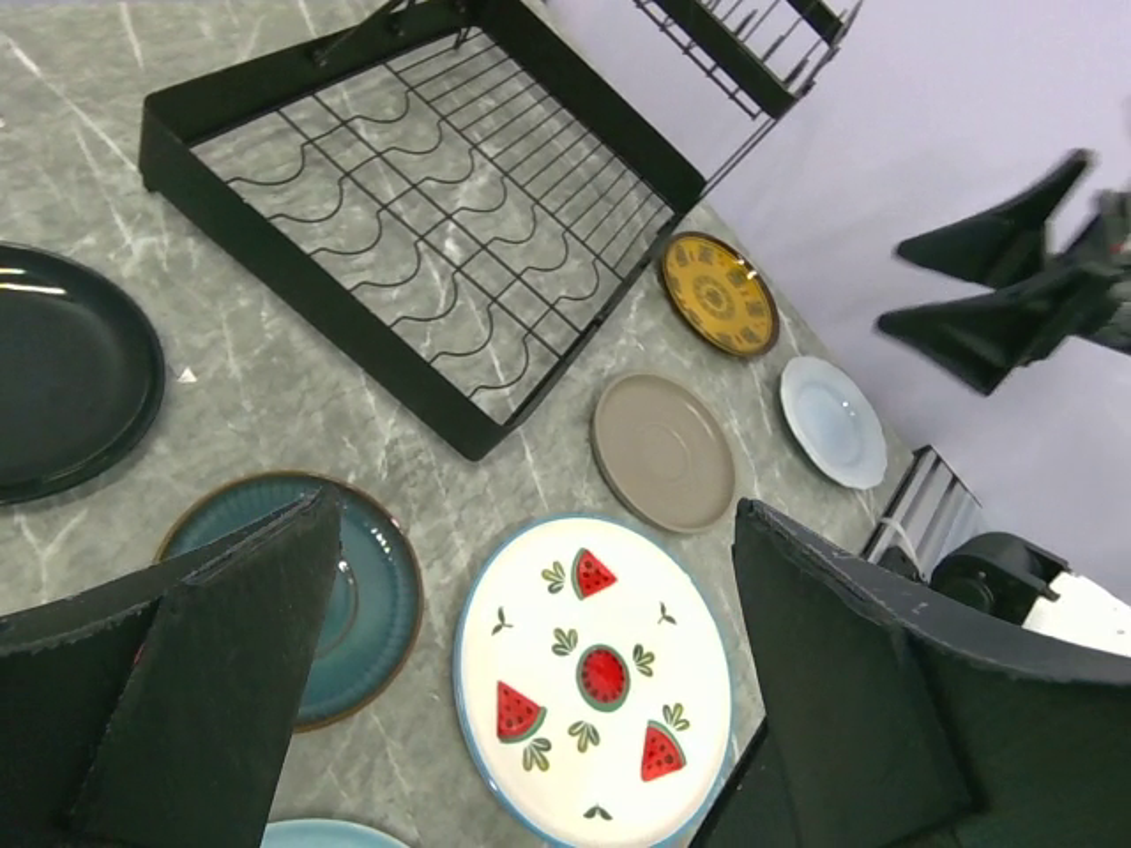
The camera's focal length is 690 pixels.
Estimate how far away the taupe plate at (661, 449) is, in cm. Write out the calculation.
Physical span ≈ 14.4 cm
Edges: (603, 393), (724, 514)
Span in the image = √((724 − 603)² + (514 − 393)²) = 171 px
Depth = focal length × physical span / span in the image = 690 × 14.4 / 171 = 58.1 cm
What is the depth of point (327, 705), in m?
0.357
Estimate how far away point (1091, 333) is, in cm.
40.9
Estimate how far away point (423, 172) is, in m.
0.565
